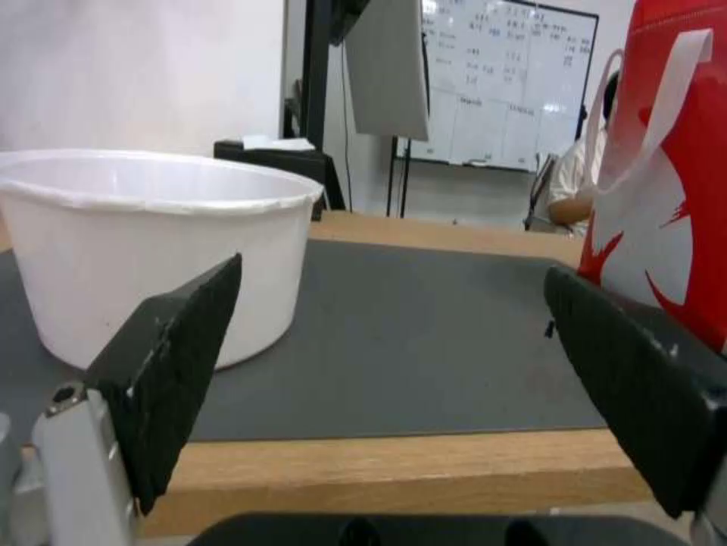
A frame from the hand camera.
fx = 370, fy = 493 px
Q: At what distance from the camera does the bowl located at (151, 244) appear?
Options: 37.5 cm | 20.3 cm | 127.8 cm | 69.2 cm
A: 20.3 cm
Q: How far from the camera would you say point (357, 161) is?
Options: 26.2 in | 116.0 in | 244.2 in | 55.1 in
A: 116.0 in
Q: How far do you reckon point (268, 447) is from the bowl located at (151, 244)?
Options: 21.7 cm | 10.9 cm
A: 10.9 cm
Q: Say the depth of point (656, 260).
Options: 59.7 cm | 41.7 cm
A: 41.7 cm
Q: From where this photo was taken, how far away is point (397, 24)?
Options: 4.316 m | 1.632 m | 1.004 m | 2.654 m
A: 1.632 m
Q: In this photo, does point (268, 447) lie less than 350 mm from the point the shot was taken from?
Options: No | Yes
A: Yes
